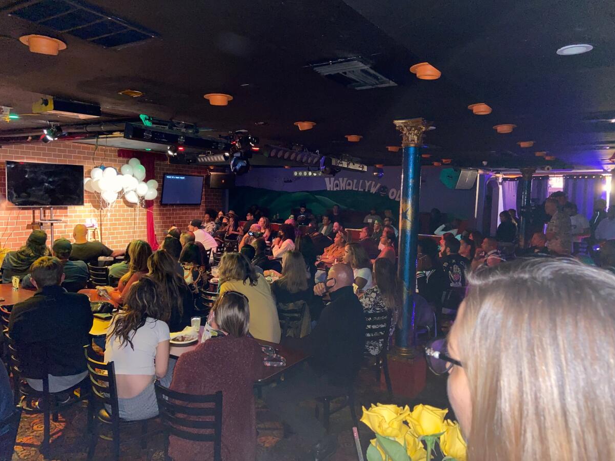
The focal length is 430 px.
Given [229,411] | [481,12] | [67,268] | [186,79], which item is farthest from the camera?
[67,268]

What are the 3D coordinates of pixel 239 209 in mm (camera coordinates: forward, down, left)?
(15359, -742, 2457)

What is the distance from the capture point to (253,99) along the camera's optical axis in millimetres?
4336

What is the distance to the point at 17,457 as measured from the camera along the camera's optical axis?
3.07 m

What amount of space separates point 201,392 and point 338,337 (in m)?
1.17

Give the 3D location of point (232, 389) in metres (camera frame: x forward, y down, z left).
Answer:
(2.27, 0.85, 0.40)

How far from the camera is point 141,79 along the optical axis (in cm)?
360

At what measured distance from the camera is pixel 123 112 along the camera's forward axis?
521 centimetres

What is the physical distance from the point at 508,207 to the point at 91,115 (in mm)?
13618

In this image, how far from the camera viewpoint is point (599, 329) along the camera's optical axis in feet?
1.78

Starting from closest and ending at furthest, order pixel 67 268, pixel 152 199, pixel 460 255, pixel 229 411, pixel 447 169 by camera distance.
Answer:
pixel 229 411
pixel 67 268
pixel 460 255
pixel 152 199
pixel 447 169

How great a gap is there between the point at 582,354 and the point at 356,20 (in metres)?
2.18

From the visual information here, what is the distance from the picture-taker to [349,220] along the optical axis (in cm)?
1402

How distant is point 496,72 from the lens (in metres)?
2.63

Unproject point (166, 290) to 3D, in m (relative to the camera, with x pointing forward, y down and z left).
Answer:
(3.56, 0.50, 1.17)

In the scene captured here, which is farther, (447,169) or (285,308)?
(447,169)

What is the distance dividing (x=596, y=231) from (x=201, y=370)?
6949 mm

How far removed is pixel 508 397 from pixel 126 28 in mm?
2704

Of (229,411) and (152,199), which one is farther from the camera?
(152,199)

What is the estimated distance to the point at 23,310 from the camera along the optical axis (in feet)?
9.77

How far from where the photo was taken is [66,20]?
239 centimetres

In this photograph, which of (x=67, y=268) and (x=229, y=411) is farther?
(x=67, y=268)

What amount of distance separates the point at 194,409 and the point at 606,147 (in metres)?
7.96
